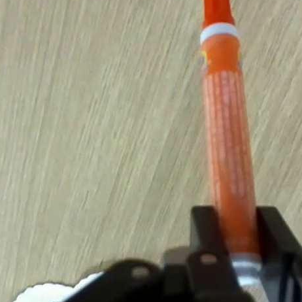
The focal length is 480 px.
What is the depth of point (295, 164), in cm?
26.6
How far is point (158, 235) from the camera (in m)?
0.307
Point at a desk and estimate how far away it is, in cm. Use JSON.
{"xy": [19, 113], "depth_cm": 31.1}
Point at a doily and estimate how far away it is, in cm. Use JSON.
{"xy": [28, 301], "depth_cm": 35.9}
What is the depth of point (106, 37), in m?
0.276
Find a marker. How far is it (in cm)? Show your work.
Position in the image: (227, 132)
Edge pixels: (206, 135), (249, 132)
Size in pixels = √((249 − 206)² + (135 − 132)²) = 43 px
Real size ≈ 1.5 cm
Depth = focal length × real size ÷ size in pixels = 480 × 1.5 ÷ 43 = 16.7 cm
